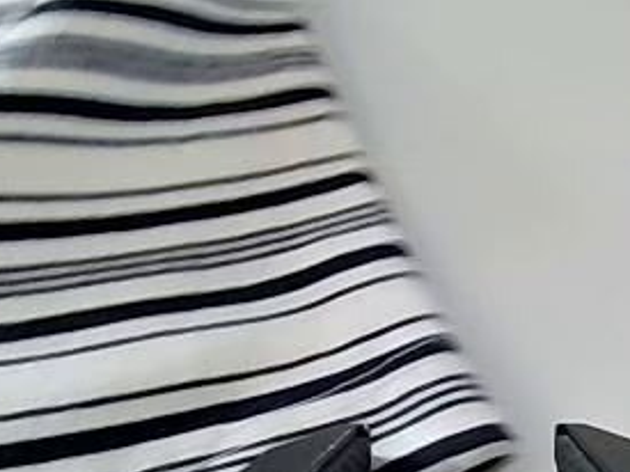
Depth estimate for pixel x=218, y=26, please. Its depth is about 5.9in.
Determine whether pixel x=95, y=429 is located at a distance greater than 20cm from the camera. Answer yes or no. No
